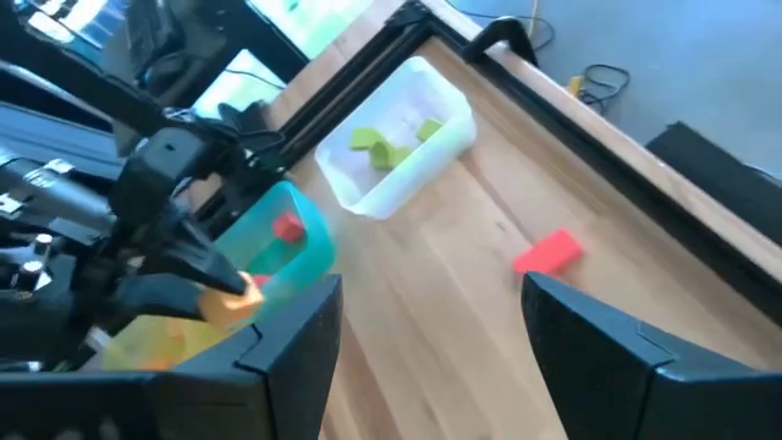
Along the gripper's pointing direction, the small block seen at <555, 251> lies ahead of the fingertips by 9.8 in.
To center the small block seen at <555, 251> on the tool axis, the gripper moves 5.5 in right and 4.1 in down.
